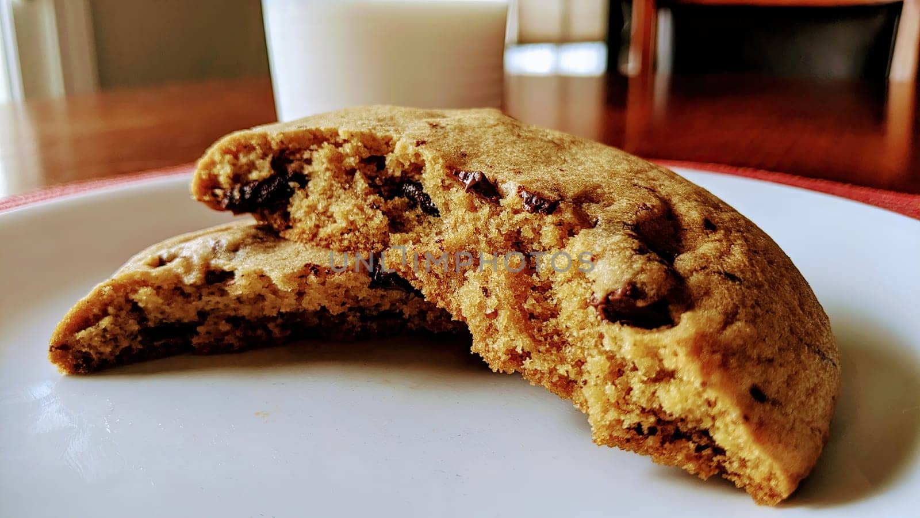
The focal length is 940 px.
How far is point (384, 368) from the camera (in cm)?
11.5
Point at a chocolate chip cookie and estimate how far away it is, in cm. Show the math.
Pixel: (565, 277)
Opposite edges: (234, 134), (832, 406)
Span in the image = √((832 - 234)² + (406 - 134)²) = 657 px
True span ≈ 7.2 cm
Depth = focal length × true span / span in the image = 940 × 7.2 / 657 = 10.3 cm
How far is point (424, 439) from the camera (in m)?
0.102
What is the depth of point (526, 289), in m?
0.104
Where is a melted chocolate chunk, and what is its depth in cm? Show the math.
Pixel: (262, 193)
Opposite edges: (221, 205), (306, 179)
Span in the image = √((306 - 221)² + (205 - 179)²) = 89 px
True span ≈ 1.2 cm
Depth = focal length × true span / span in the image = 940 × 1.2 / 89 = 12.7 cm
